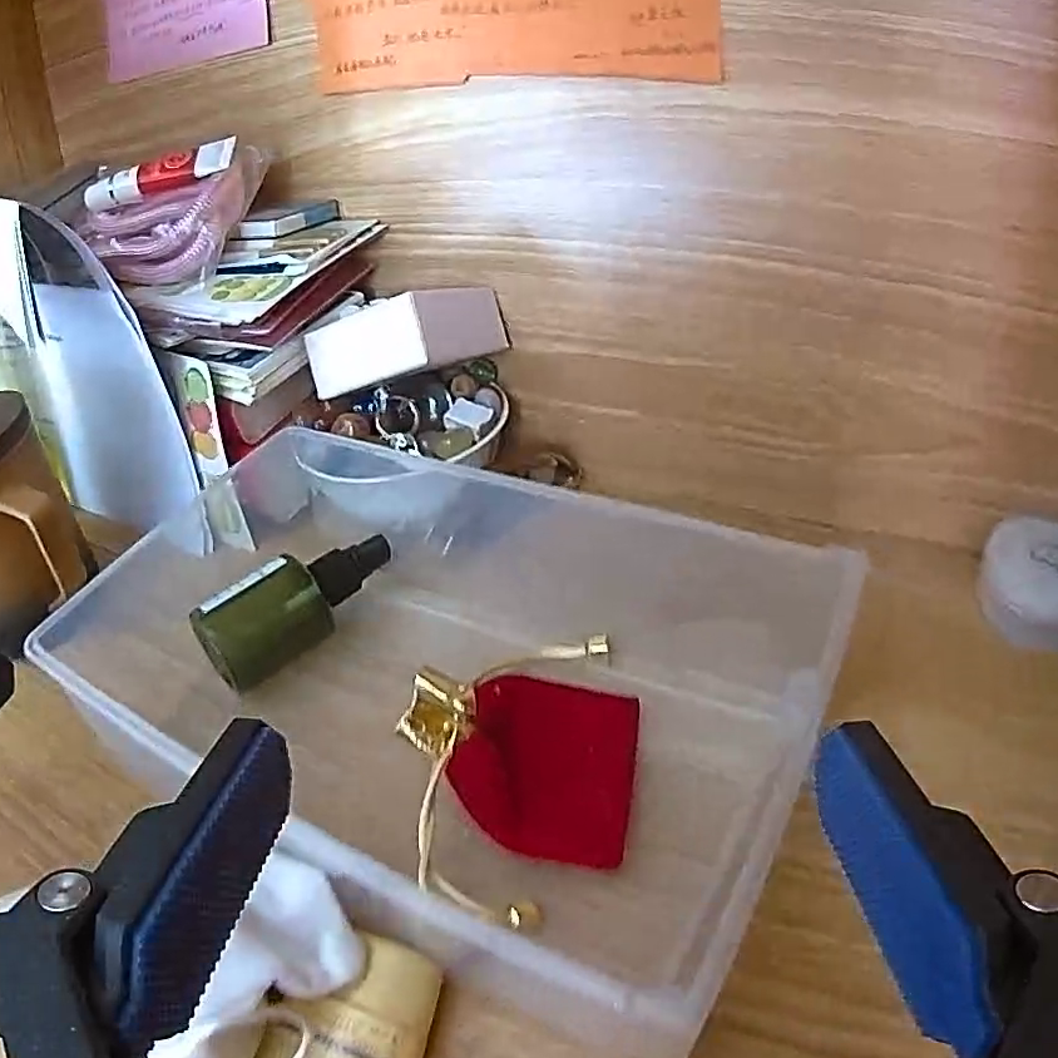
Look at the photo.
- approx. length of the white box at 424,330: 9.7 cm
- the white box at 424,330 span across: 3.5 cm
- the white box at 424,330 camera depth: 33.1 cm
